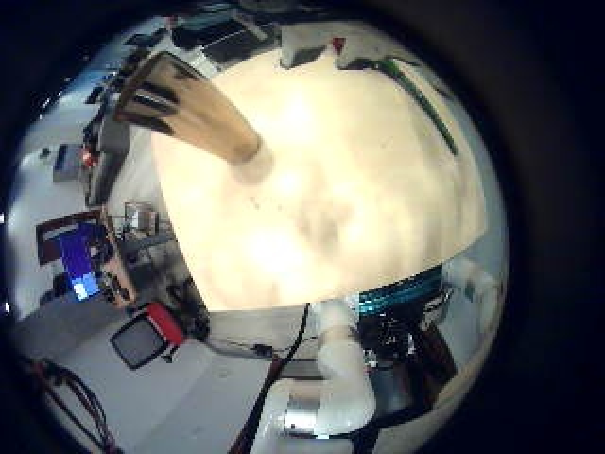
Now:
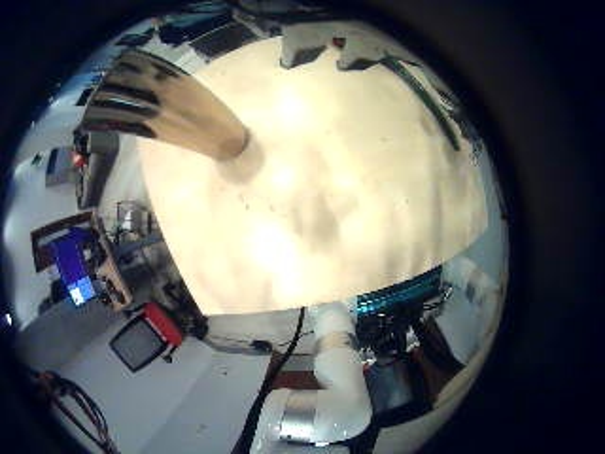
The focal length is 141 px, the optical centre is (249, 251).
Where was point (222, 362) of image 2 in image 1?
[222, 364]
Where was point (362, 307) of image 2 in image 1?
[362, 307]
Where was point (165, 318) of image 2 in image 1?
[167, 318]
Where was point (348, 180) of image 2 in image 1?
[351, 184]
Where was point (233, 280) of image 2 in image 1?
[240, 277]
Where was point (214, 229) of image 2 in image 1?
[224, 228]
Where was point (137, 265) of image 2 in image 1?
[142, 264]
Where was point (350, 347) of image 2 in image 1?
[352, 340]
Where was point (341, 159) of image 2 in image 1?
[344, 165]
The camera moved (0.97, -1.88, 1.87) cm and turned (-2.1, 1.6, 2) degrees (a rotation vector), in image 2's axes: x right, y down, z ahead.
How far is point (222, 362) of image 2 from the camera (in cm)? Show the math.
Same point in image 1: (222, 364)
Lens distortion: too large to triangulate
Depth ≈ 144.8 cm
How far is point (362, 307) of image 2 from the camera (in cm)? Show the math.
Same point in image 1: (362, 307)
Lens distortion: too large to triangulate
Depth ≈ 32.5 cm
